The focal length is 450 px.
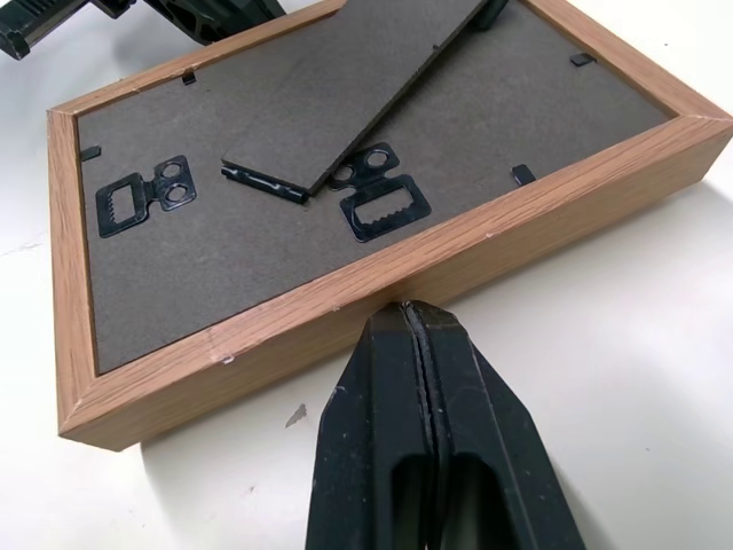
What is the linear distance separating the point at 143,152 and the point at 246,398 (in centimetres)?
7.7

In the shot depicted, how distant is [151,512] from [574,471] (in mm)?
97

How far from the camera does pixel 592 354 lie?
10.8cm

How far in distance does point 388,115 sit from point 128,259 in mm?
77

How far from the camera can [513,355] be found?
0.365 feet

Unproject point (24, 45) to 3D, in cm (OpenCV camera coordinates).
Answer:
(-12.6, -8.6, 16.8)

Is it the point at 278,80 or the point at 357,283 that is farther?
the point at 278,80

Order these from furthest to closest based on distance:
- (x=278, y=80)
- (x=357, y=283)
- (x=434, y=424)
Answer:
(x=278, y=80) → (x=357, y=283) → (x=434, y=424)

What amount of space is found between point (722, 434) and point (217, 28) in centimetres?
20.5

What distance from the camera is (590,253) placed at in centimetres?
12.1

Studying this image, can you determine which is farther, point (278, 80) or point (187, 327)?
point (278, 80)

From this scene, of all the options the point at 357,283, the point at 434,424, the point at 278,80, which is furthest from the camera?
the point at 278,80

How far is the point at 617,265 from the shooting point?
0.119 m

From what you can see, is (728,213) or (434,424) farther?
(728,213)

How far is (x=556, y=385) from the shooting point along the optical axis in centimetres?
10.6

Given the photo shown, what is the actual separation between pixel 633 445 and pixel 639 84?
0.087m

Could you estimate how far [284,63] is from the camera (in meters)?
0.142

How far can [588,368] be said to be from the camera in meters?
0.107

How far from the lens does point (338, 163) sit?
0.374ft

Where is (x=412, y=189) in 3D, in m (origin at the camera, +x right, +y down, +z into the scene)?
(0.013, -0.020, 0.108)

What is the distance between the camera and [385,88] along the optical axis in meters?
0.123

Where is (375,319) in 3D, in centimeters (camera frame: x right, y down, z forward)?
(0.3, 0.8, 8.6)

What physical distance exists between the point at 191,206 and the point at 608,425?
11.3 centimetres
